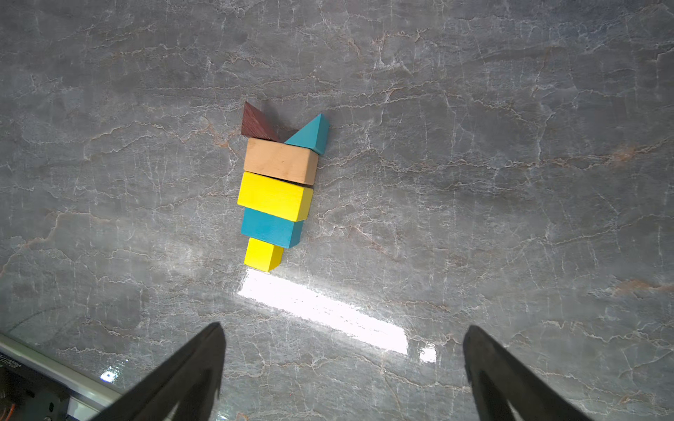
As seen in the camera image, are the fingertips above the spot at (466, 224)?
no
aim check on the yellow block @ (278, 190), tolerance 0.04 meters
no
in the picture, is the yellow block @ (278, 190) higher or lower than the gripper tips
higher
